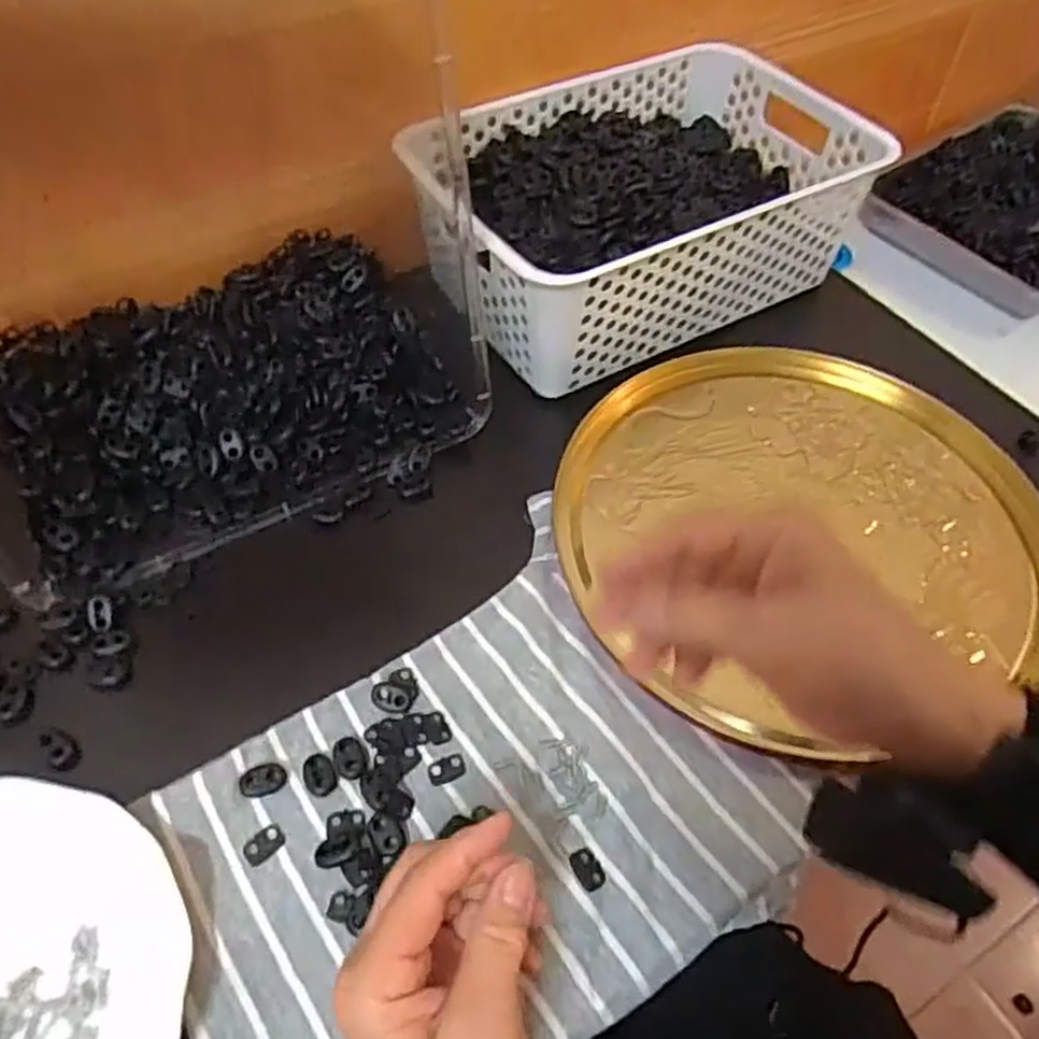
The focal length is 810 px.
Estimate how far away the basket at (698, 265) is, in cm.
60.2
